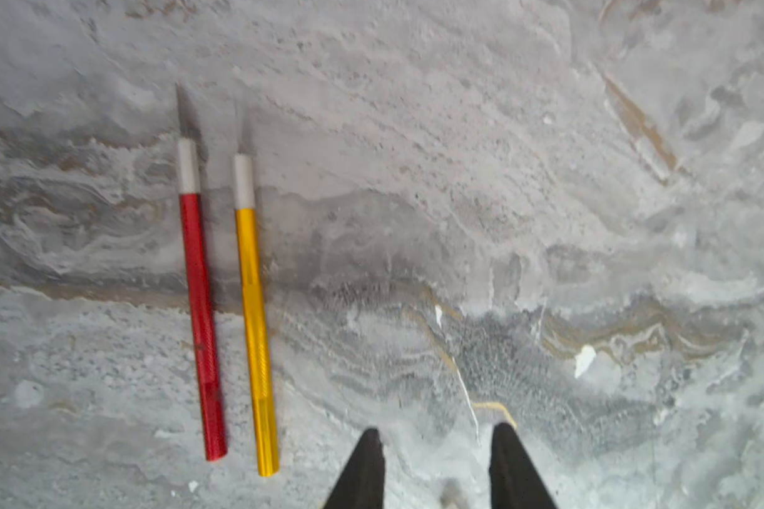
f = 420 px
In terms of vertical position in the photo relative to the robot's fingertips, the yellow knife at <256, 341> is further up.
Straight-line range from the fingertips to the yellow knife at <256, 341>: 3.7 inches.
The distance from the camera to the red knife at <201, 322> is 6.2 inches.
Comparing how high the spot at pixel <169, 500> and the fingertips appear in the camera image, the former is lower.
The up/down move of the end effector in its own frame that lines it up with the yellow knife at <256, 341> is 1.1 inches down.
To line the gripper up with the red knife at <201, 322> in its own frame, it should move 3.5 inches left and 0.8 inches down.
